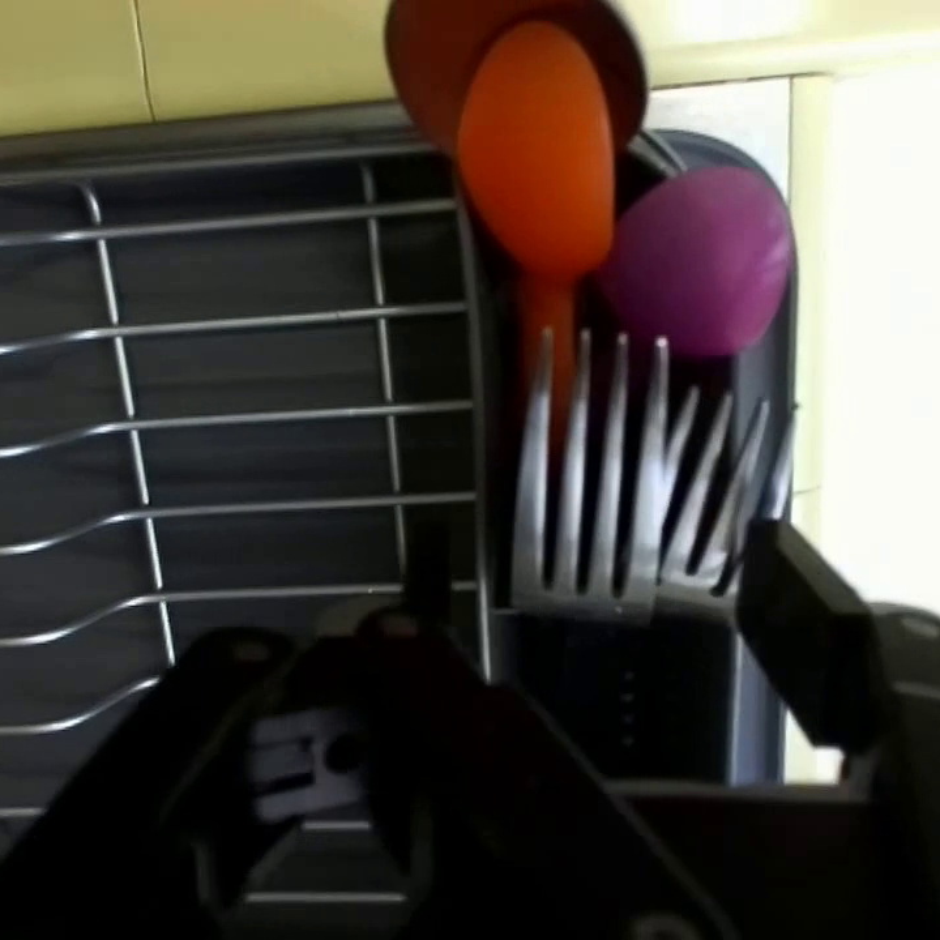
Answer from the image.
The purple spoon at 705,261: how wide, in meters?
About 0.032 m.
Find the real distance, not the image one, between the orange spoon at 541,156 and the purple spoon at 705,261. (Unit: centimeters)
Roughly 3.4 cm in a straight line.
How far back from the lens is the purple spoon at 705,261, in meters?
Around 0.167 m.
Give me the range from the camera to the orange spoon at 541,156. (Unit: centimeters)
Approximately 16.2 cm.
